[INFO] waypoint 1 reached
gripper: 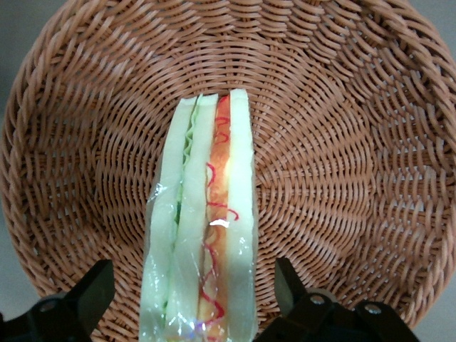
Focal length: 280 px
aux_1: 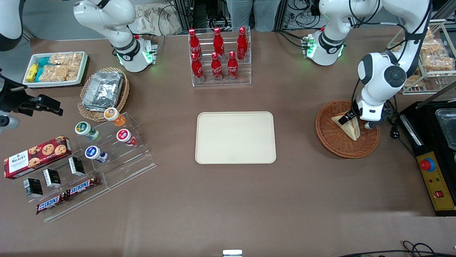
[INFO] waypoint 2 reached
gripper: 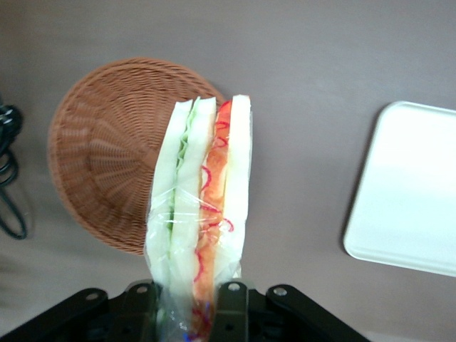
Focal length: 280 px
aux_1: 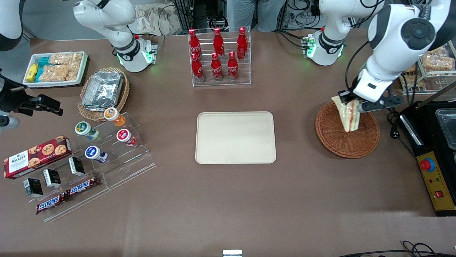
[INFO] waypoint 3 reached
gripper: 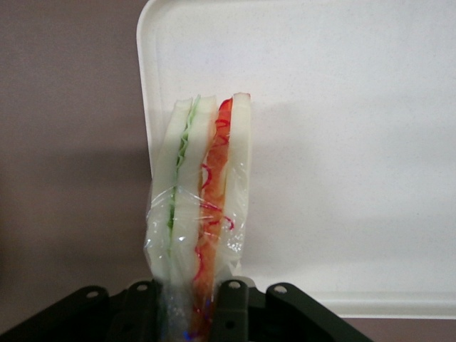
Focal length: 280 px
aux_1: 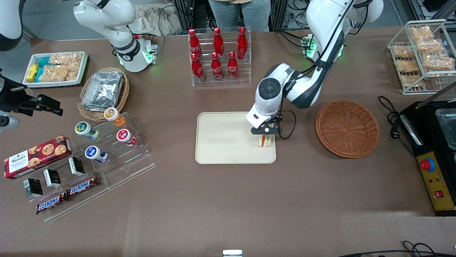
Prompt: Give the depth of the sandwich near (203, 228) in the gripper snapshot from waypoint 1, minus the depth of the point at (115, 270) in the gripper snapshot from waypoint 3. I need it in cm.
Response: -13.1 centimeters.

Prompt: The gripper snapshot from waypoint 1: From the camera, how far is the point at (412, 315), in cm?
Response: 17.6 centimeters.

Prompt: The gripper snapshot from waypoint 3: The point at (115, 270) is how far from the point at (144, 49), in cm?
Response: 19.8 centimeters.

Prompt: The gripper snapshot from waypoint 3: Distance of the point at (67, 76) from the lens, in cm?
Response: 21.7 centimeters.

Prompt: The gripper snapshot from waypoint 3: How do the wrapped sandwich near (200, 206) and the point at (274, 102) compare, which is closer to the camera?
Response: The wrapped sandwich near (200, 206).

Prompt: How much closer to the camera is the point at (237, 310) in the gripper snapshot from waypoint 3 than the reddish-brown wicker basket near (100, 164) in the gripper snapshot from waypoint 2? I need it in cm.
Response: 35.1 centimeters.

